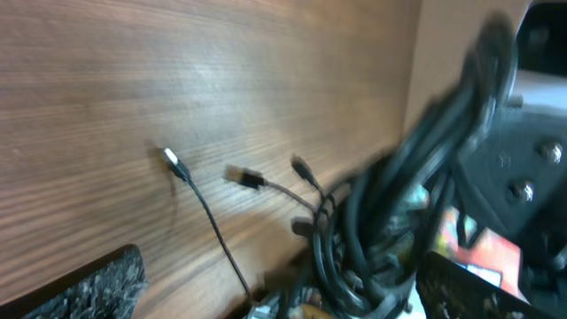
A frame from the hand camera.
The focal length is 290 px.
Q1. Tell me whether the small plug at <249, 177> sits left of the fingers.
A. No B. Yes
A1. B

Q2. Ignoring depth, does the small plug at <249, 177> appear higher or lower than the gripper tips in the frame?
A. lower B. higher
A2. B

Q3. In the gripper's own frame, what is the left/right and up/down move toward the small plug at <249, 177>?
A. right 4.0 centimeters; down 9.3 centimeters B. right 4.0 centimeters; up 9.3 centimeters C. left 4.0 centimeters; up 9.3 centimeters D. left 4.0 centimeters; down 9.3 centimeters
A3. D

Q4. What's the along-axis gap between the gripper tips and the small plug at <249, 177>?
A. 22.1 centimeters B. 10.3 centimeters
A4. A

